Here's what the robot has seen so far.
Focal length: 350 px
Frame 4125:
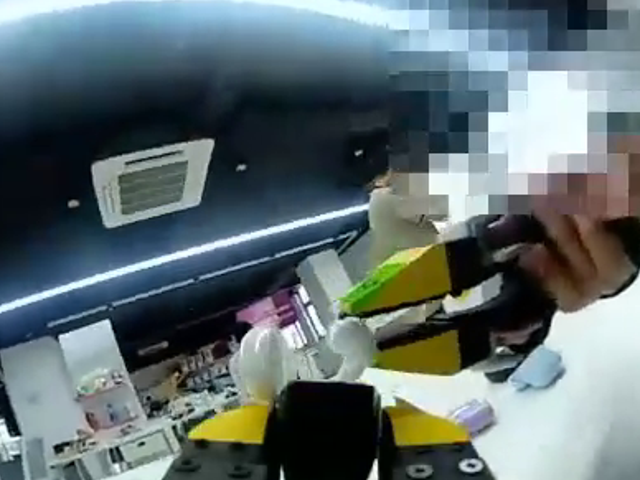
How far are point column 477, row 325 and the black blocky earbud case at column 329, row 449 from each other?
Best guess: 9.4 cm.

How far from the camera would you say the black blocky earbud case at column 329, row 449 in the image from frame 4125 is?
Roughly 8.8 cm.

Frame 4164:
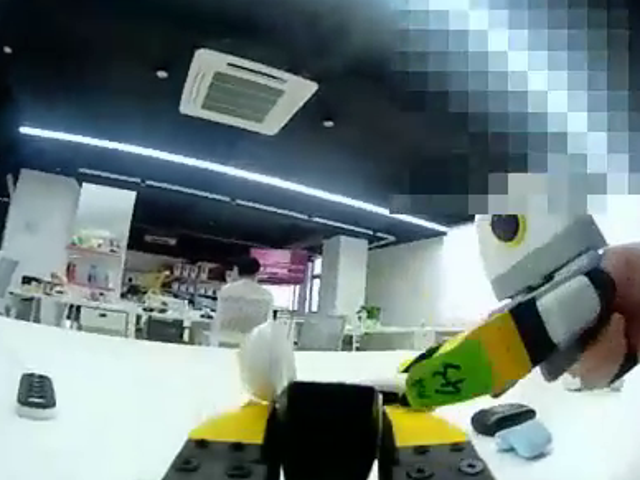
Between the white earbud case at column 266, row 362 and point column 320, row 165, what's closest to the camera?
The white earbud case at column 266, row 362, I think.

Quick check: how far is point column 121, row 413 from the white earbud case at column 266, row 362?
That's roughly 33.0 cm.

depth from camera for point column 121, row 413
30.7 cm, roughly.

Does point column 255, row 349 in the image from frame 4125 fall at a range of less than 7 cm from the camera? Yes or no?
no

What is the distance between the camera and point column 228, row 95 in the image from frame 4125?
225.7 cm, roughly.

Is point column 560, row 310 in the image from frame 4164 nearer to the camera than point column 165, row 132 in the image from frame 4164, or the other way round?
Closer: point column 560, row 310 in the image from frame 4164

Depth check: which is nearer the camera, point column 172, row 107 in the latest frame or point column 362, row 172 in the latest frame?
Point column 172, row 107 in the latest frame is nearer.

